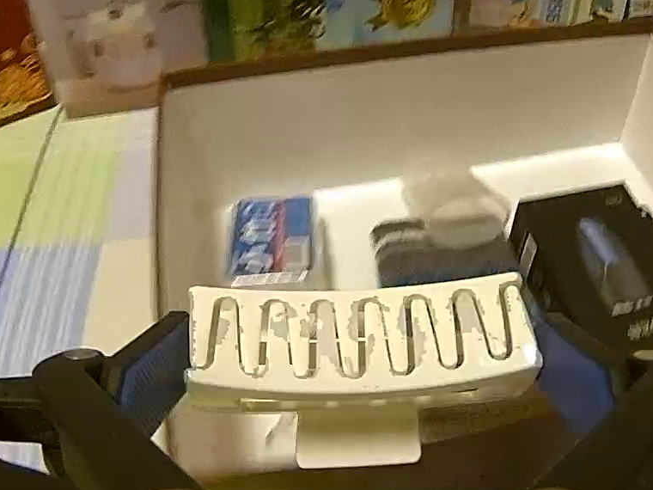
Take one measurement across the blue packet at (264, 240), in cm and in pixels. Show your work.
Physical size: about 4.9 cm
Edge pixels: (230, 240), (314, 240)
Apparent size = 314 - 230 = 84 px
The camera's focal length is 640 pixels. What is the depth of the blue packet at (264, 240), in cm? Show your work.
Distance = focal length * physical size / apparent size = 640 * 4.9 / 84 = 37.3 cm
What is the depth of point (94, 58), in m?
0.475
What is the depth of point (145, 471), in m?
0.066
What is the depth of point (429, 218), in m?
0.401
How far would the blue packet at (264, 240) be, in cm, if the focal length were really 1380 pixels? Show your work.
Distance = focal length * physical size / apparent size = 1380 * 4.9 / 84 = 80.5 cm
